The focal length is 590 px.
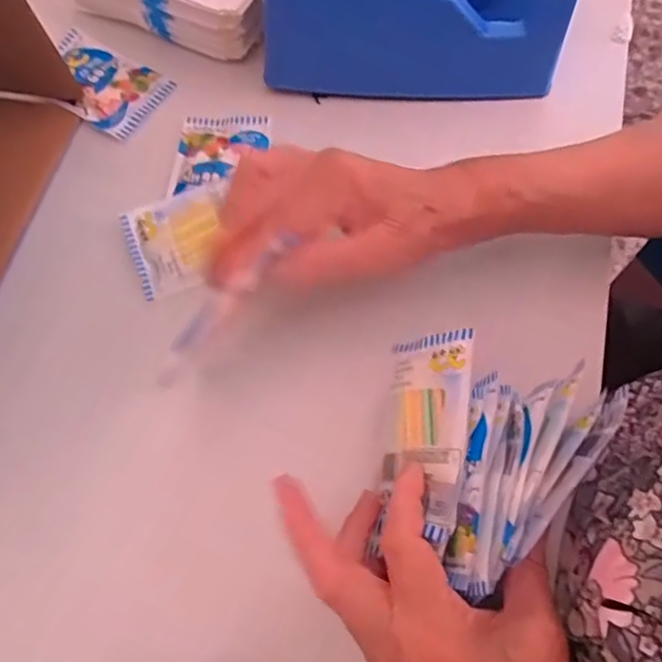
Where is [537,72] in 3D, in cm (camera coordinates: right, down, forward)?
(14.1, -17.7, 40.1)

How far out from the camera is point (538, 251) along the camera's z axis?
38.3 cm

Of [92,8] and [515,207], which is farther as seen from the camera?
[92,8]

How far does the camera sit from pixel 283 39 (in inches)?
15.47

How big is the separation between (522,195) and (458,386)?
0.109 metres

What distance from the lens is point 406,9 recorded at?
0.366 meters

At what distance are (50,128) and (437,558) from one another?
0.435 meters

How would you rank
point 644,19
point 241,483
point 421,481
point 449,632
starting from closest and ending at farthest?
point 449,632 → point 421,481 → point 241,483 → point 644,19

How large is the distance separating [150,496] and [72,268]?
0.529 feet

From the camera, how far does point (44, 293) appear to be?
1.276ft

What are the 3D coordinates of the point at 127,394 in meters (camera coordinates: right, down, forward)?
(-0.138, 0.043, 0.397)

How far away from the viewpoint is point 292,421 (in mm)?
409

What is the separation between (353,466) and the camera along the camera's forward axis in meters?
0.403

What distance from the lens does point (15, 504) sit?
34.2cm

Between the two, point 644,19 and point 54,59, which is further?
point 644,19

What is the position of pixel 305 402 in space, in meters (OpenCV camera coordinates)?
(-0.018, 0.050, 0.413)

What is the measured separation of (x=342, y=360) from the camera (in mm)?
416

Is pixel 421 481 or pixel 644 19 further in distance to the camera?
pixel 644 19

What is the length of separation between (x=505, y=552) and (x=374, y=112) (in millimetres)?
319

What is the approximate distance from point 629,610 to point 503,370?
0.189 metres

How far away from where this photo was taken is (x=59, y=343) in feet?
1.273

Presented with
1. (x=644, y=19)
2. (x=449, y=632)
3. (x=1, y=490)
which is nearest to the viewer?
(x=449, y=632)

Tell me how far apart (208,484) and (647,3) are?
1510 millimetres
